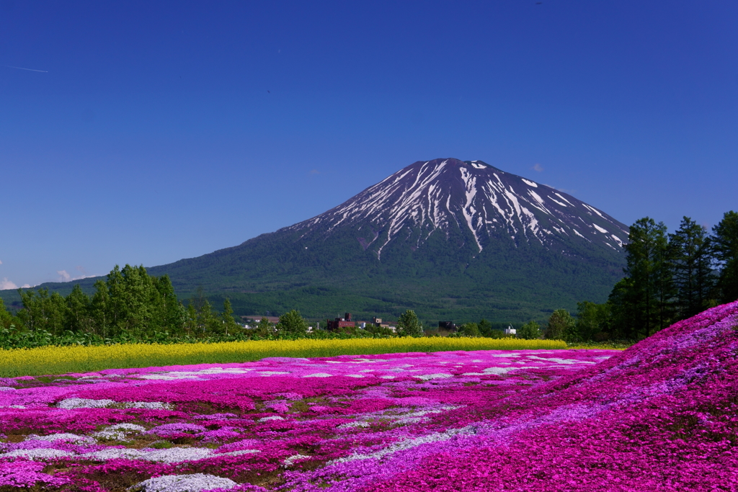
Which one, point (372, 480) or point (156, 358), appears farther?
point (156, 358)

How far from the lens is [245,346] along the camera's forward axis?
35625 millimetres

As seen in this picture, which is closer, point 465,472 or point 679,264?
point 465,472

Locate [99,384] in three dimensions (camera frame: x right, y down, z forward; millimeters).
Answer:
(-8773, 4510, 18438)

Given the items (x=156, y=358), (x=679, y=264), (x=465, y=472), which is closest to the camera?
(x=465, y=472)

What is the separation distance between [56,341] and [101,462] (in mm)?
28268

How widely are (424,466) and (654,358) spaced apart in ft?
24.0

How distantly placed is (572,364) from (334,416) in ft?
63.8

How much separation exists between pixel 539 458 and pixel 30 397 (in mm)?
13817

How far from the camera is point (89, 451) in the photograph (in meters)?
9.98

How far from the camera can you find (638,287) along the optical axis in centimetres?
6238

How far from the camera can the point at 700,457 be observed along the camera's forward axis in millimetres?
6930

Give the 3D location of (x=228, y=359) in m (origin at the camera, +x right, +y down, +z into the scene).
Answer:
(-7.90, 6.35, 31.73)

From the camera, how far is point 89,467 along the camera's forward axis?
9.01 m

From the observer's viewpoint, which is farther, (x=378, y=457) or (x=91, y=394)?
(x=91, y=394)

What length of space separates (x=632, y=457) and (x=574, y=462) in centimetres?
72

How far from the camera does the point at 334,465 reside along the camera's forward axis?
28.9 ft

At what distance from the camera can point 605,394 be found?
10992mm

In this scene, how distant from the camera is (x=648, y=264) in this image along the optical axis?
202ft

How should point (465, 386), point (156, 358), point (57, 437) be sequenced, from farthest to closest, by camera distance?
point (156, 358) > point (465, 386) > point (57, 437)

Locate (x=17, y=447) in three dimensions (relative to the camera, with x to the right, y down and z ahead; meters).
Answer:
(-6.05, 3.48, 9.74)

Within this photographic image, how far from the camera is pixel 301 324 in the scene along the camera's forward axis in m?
76.9

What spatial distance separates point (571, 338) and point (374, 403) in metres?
66.0
